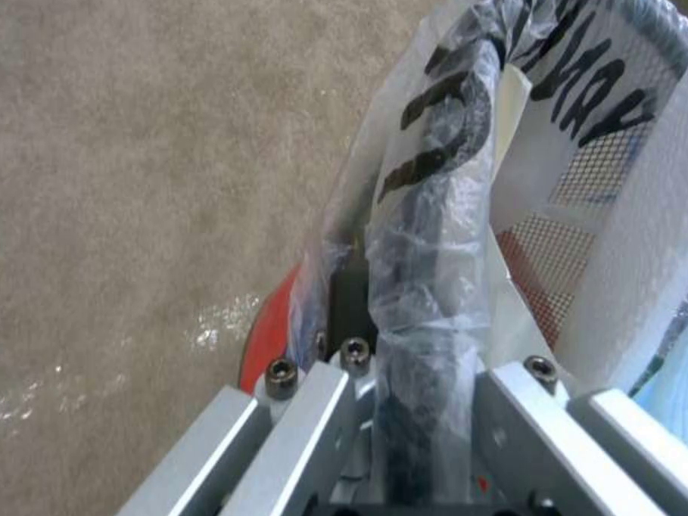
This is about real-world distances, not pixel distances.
| range the spot at pixel <222, 373> to the spot at pixel <160, 115> | 29.7 cm |
| deeper object, the spot at pixel <121, 311> vs the spot at pixel <160, 115> | the spot at pixel <160, 115> |
| deeper of the spot at pixel <292, 113> and the spot at pixel <85, 180> | the spot at pixel <292, 113> |
| farther target (the spot at pixel <45, 449>, the spot at pixel <174, 24>) | the spot at pixel <174, 24> |
| measured depth of the spot at pixel <222, 373> | 42.0 cm |
